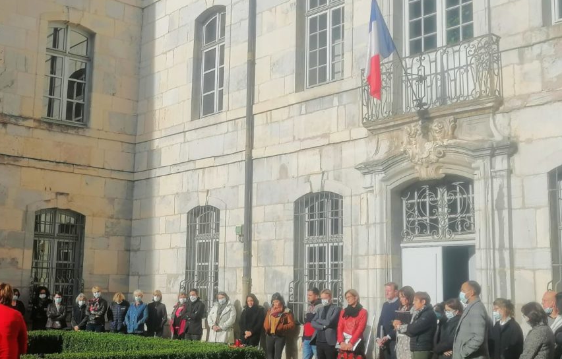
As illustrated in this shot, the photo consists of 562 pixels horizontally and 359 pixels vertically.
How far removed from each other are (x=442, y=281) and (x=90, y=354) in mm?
4554

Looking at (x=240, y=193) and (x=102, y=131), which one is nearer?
(x=240, y=193)

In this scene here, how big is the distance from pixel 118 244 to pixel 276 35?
5504 millimetres

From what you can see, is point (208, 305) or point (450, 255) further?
point (208, 305)

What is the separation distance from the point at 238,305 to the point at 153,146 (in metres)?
4.22

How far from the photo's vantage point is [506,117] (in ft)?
31.3

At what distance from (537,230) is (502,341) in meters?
1.47

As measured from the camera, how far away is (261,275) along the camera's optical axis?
12.6 metres

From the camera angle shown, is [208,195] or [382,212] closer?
[382,212]

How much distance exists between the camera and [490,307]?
9196mm

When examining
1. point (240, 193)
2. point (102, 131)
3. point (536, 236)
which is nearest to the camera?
point (536, 236)

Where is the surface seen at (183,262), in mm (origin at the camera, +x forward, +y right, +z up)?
(14286, -1761, -1510)

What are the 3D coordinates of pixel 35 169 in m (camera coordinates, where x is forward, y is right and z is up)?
(14.58, -4.58, 0.19)

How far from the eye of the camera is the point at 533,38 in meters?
9.37

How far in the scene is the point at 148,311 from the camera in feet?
44.7

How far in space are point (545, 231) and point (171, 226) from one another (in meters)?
7.64

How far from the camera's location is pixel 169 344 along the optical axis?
940cm

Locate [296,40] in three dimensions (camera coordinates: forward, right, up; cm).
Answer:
(1261, 25, 222)

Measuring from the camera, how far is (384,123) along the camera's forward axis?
10765 millimetres

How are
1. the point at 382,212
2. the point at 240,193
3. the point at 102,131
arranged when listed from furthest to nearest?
the point at 102,131
the point at 240,193
the point at 382,212

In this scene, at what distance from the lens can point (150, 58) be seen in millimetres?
15993

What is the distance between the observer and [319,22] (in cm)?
1262

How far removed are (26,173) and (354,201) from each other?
260 inches
